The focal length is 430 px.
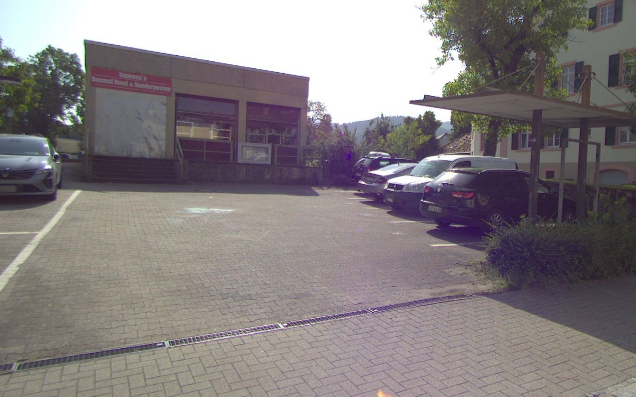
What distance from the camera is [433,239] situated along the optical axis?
7.89 m

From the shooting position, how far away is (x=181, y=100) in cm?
2389

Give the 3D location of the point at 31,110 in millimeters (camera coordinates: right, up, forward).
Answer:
(-39780, 11826, 63353)

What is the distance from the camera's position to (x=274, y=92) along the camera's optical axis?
71.0 feet

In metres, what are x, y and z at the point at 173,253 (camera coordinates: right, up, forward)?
(-2.00, -0.73, 6.17)

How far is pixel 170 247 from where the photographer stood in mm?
6461

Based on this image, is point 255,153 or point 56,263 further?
point 255,153

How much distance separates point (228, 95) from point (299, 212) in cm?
1209

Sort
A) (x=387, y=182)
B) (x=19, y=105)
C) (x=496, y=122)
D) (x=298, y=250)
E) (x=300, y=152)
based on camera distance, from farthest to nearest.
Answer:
(x=300, y=152), (x=496, y=122), (x=19, y=105), (x=387, y=182), (x=298, y=250)

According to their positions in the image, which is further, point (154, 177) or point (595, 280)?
point (154, 177)

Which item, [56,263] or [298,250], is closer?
[56,263]

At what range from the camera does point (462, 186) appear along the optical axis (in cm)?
872

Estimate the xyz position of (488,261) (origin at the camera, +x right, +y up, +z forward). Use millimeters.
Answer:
(2535, -909, 6213)

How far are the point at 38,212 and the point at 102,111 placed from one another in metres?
11.2

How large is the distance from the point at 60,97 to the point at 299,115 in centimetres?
6041

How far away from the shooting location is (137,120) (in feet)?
62.6

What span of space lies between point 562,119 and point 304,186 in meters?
9.68

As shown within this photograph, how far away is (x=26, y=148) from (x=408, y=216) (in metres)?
9.20

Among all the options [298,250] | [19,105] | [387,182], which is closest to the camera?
[298,250]

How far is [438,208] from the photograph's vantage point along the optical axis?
9.04 meters

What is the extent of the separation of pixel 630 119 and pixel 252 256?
8.60 meters

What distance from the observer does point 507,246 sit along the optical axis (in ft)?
19.6

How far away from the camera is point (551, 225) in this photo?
6.33 m
